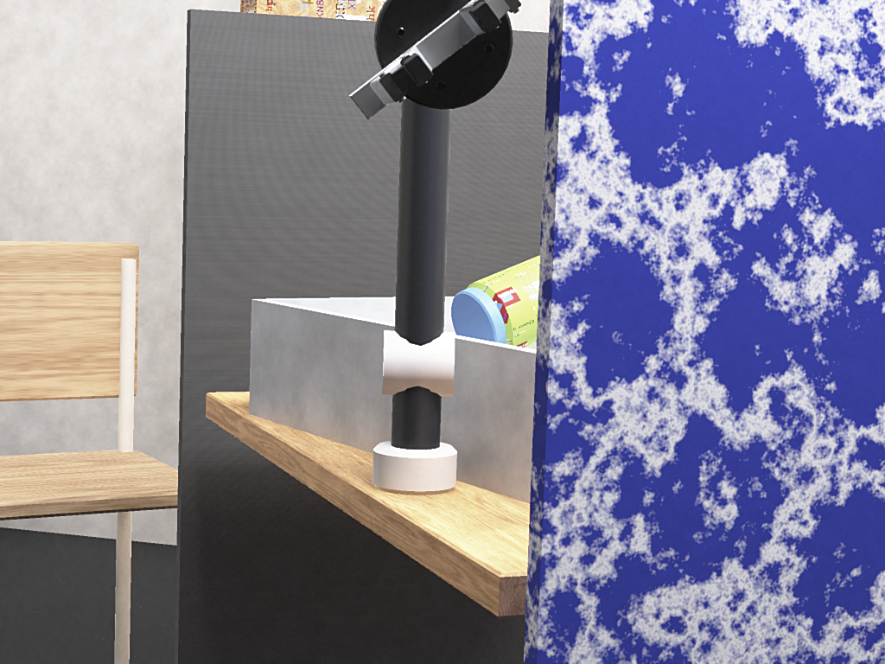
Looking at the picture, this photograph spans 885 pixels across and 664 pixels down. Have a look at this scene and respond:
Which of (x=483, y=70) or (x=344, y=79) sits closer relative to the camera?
(x=483, y=70)

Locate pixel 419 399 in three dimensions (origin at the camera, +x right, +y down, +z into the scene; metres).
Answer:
(-0.018, 0.055, 1.362)

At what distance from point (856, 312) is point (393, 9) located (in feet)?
1.177

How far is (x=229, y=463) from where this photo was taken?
201.8 cm

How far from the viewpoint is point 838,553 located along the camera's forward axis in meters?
1.090

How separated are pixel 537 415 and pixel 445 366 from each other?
13.30 inches

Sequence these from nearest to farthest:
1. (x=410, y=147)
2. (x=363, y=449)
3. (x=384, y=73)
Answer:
(x=384, y=73)
(x=410, y=147)
(x=363, y=449)

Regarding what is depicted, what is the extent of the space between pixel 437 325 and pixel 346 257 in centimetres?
69.3

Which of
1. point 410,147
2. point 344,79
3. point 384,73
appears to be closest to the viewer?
point 384,73

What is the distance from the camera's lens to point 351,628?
6.869 ft

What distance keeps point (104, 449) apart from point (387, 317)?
2.799 meters

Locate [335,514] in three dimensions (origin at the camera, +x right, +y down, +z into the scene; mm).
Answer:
(-130, 223, 2071)

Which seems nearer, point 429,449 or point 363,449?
point 429,449

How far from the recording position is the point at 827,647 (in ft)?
3.591

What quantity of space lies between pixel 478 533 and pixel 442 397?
0.238m

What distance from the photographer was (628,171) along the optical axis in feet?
3.315

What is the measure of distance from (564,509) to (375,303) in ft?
2.705

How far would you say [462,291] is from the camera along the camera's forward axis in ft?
5.589

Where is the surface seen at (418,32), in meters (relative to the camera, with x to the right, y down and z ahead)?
(-0.013, -0.168, 0.951)

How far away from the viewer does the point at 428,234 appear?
1352 millimetres

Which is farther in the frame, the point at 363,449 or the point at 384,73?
the point at 363,449

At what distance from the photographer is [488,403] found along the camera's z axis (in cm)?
138.6

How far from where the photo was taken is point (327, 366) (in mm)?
1617
